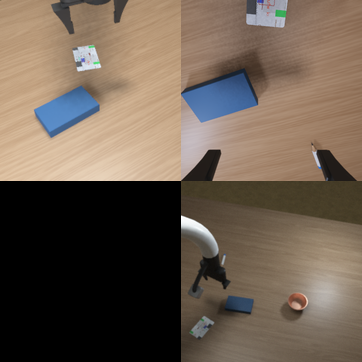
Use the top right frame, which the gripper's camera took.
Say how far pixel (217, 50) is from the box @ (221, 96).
2.8 inches
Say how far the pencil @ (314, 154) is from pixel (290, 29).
10.5 inches
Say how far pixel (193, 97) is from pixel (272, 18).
6.6 inches
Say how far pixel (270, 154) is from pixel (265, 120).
3.9 inches
